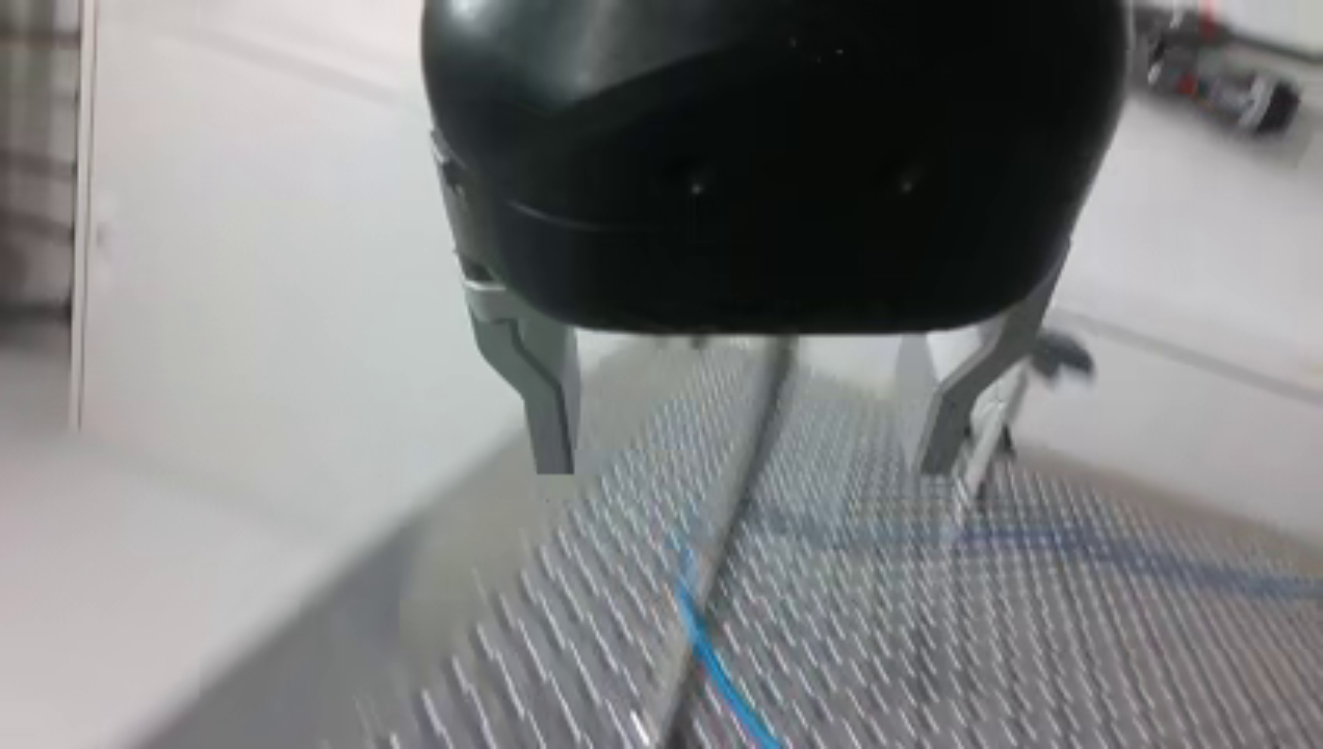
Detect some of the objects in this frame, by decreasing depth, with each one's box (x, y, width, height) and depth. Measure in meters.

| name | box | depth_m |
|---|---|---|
| white panel | [81, 16, 440, 521] | 1.409 |
| white panel | [0, 421, 328, 328] | 1.299 |
| white panel | [1055, 97, 268, 293] | 1.263 |
| white panel | [1017, 334, 306, 209] | 1.133 |
| blue cable | [749, 512, 574, 90] | 0.569 |
| gray metal rod | [633, 337, 163, 412] | 0.278 |

